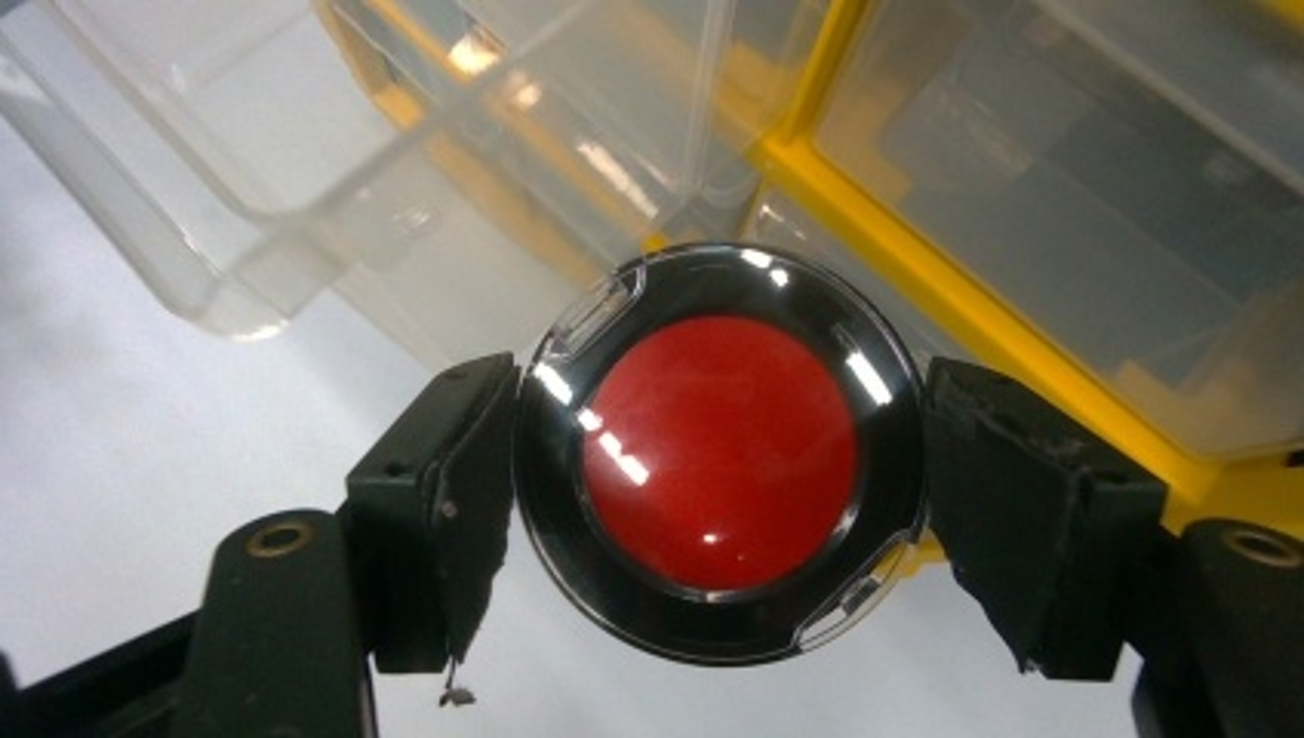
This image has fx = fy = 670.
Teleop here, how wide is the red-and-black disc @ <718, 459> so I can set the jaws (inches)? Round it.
2
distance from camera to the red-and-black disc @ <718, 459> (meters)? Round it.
0.09
